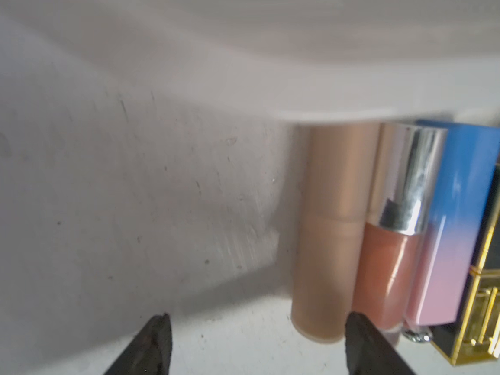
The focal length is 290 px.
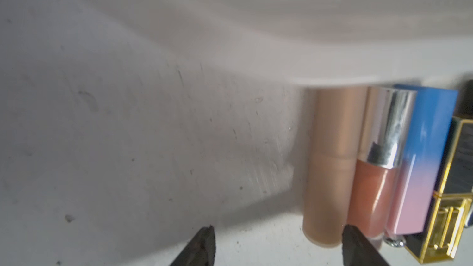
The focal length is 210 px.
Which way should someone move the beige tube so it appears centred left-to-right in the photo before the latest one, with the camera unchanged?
left
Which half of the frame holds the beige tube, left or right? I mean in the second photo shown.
right
